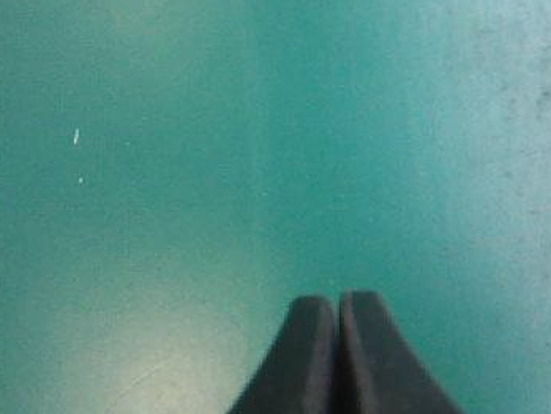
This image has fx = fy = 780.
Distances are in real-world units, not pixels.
Euclidean the spot at (453, 332)–the spot at (38, 406)	6.6 in
Euclidean the spot at (414, 319)–the spot at (547, 212)	2.6 in
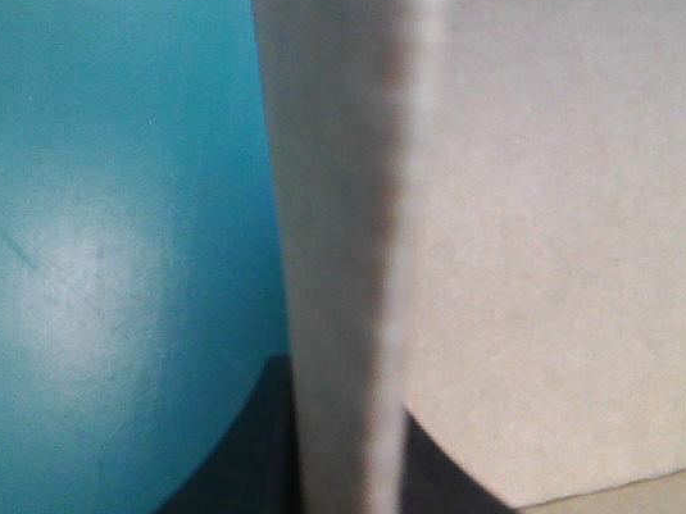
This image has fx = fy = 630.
Euclidean the spot at (5, 471)–the spot at (128, 37)	7.3 in
Euclidean the spot at (414, 431)–the spot at (12, 472)	9.3 in
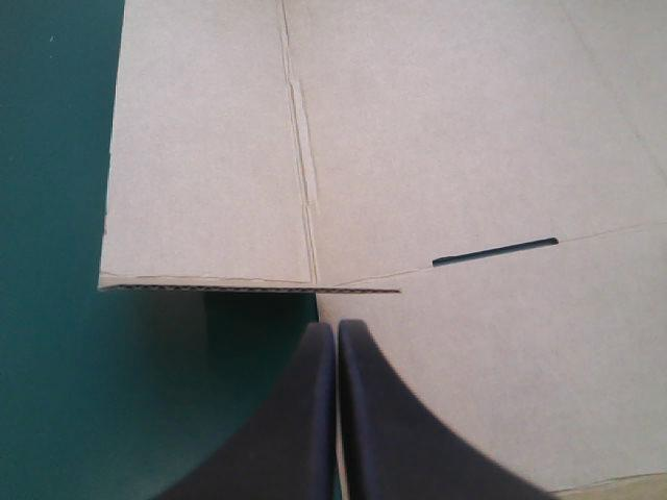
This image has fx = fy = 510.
Euclidean the spot at (566, 124)–the spot at (195, 415)	9.2 in
Euclidean the spot at (103, 311)–the spot at (516, 247)	7.9 in
